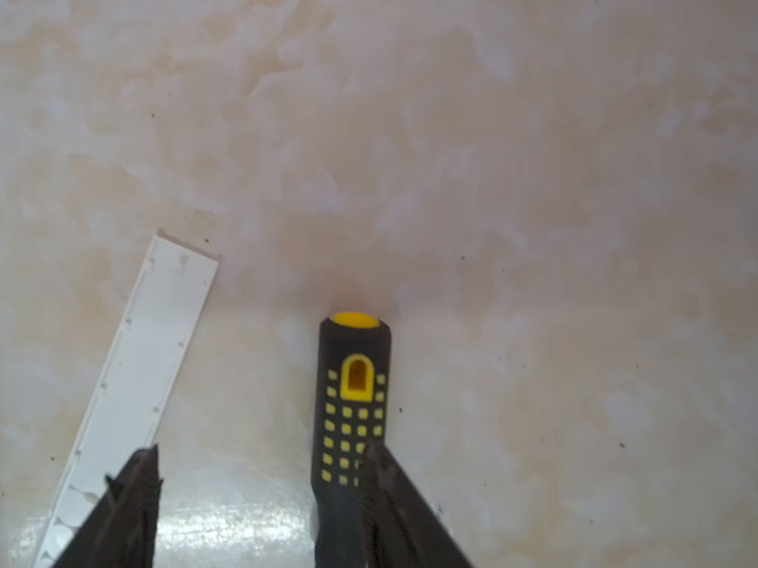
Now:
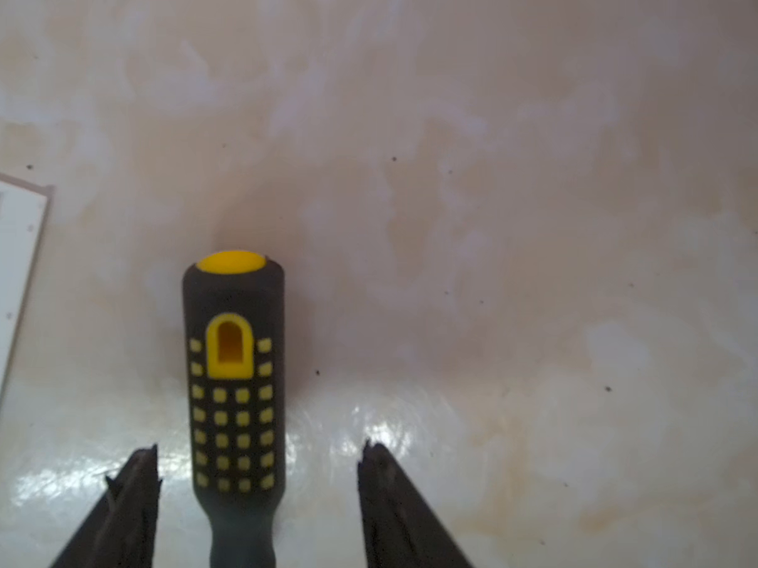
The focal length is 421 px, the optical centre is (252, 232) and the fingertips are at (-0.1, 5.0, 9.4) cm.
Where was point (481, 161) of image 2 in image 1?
[524, 265]
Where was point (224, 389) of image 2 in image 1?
[350, 408]
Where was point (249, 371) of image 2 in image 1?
[369, 397]
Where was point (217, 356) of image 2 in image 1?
[348, 383]
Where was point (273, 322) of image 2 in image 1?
[385, 364]
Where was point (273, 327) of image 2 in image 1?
[385, 367]
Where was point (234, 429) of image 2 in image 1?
[355, 437]
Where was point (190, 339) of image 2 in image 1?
[327, 371]
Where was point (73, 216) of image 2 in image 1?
[232, 278]
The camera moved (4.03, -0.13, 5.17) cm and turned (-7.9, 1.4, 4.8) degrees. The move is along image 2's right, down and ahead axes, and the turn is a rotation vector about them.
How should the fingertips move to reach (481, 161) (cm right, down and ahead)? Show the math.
Same point in image 1: (524, 265)
Lens distortion: small
With the camera's turn undone = (524, 265) rotated by (7.9, -1.4, -4.8) degrees = (510, 185)
Disparity in x = 510 - 481 = 29 px
Pixels from centre = 510 - 252 = 258 px
Depth = (focal length * move right - pixels from centre * move ahead) / disparity = (421 * 4.03 - 258 * 5.17) / 29 = (1696.63 - 1333.86) / 29 = 362.77 / 29 = 12.5 cm
Right of the camera ~ 6.8 cm
Down from the camera ~ -2.0 cm
From the fingertips = (right, down, depth) - fingertips = (6.8, -2.0, 12.5) - (-0.1, 5.0, 9.4) = (6.9, -7.0, 3.1) cm
Between the fingers? no
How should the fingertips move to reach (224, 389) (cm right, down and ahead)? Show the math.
Same point in image 1: (350, 408)
Lens distortion: small
With the camera's turn undone = (350, 408) rotated by (7.9, -1.4, -4.8) degrees = (346, 335)
Disparity in x = 346 - 224 = 122 px
Pixels from centre = 346 - 252 = 94 px
Depth = (focal length * move right - pixels from centre * move ahead) / disparity = (421 * 4.03 - 94 * 5.17) / 122 = (1696.63 - 485.98) / 122 = 1210.65 / 122 = 9.9 cm
Right of the camera ~ -0.7 cm
Down from the camera ~ 3.4 cm
From the fingertips = (right, down, depth) - fingertips = (-0.7, 3.4, 9.9) - (-0.1, 5.0, 9.4) = (-0.6, -1.6, 0.5) cm
Between the fingers? maybe
